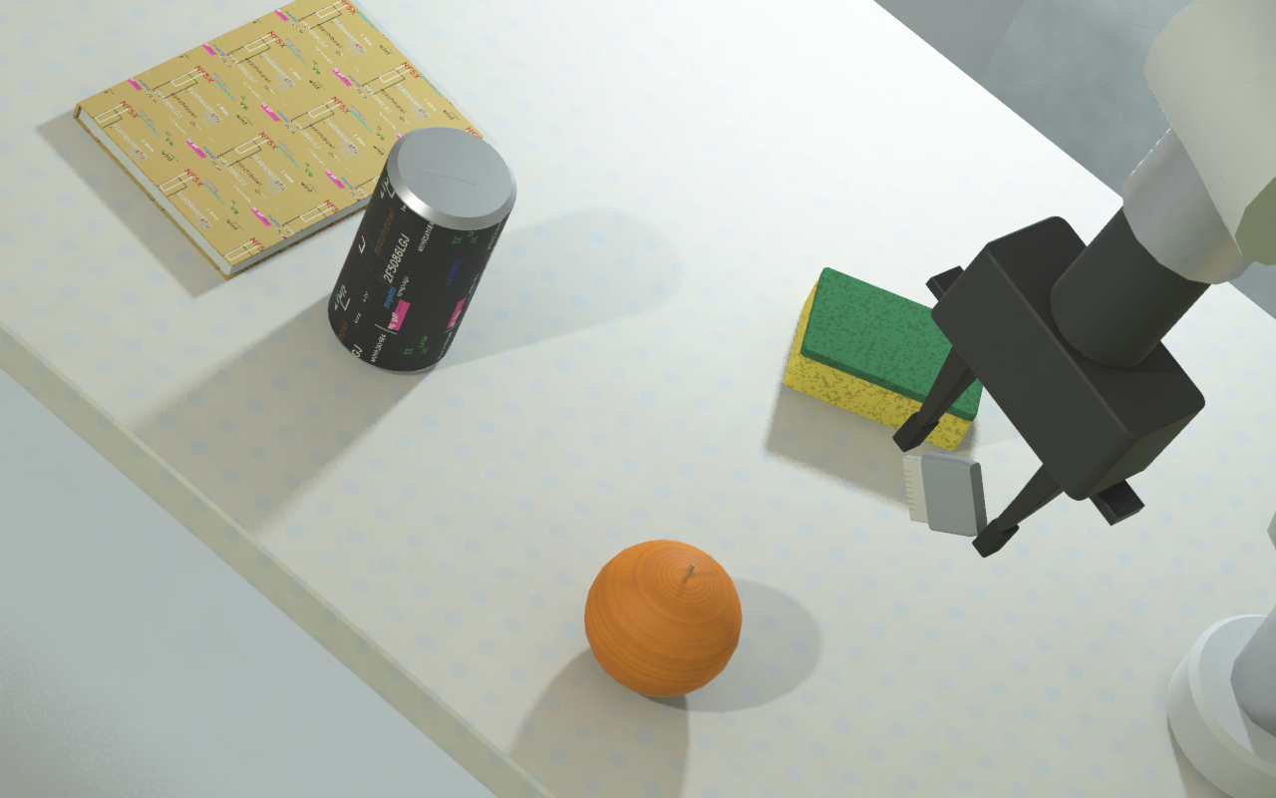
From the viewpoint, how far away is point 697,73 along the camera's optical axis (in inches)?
90.41

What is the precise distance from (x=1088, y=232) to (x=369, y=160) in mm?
425

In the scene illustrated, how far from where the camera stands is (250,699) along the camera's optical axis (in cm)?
292.1

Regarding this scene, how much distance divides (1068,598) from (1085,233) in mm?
264

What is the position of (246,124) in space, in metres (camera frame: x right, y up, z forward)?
(-0.203, 0.143, 2.148)

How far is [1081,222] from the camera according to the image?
2320mm

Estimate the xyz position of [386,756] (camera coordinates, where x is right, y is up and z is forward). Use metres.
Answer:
(-0.178, -0.253, 2.928)

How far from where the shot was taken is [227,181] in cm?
211.9

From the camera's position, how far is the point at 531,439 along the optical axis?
2092 millimetres

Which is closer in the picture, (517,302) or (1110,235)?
(1110,235)

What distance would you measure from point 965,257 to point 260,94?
40.2 centimetres

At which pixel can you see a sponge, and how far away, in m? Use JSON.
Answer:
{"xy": [874, 356], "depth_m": 2.158}

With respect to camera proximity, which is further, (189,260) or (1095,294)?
(189,260)

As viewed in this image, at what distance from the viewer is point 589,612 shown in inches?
78.26

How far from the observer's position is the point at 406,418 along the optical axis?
6.806ft

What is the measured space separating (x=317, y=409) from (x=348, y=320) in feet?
0.16

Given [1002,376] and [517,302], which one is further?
[517,302]

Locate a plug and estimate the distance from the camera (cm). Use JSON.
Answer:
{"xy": [946, 493], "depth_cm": 178.8}

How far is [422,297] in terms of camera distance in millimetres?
2041
